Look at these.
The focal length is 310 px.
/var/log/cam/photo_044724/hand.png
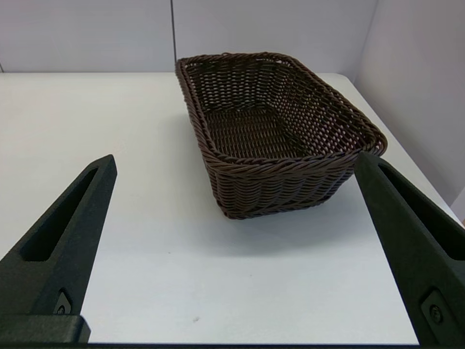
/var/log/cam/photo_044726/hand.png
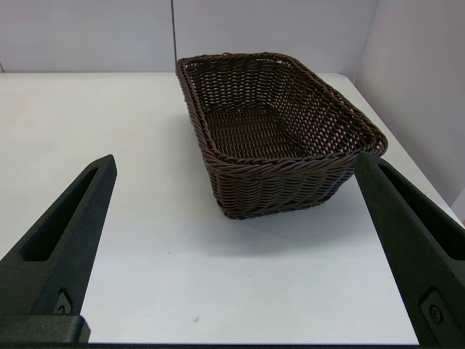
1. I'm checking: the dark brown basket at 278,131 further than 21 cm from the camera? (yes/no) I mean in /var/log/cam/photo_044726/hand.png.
yes
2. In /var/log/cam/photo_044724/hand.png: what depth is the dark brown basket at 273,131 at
48.6 cm
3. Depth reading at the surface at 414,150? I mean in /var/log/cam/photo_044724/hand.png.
51.3 cm
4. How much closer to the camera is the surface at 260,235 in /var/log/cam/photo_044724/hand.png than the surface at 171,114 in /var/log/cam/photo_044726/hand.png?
20.0 cm
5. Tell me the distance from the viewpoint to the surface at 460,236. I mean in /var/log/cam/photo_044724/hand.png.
8.7 cm
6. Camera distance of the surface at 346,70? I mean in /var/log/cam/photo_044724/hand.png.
68.7 cm
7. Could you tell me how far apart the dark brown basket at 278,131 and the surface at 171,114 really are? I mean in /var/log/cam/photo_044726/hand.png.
18.3 cm
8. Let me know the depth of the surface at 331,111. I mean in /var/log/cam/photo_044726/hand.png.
40.1 cm
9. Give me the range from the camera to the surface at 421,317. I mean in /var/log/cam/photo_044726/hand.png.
8.6 cm
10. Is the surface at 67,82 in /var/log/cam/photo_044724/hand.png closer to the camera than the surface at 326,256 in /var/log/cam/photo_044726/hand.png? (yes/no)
no
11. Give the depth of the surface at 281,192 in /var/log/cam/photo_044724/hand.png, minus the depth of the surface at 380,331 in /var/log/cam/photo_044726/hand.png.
6.5 cm
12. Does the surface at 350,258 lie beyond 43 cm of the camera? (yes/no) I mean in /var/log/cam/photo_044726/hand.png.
no
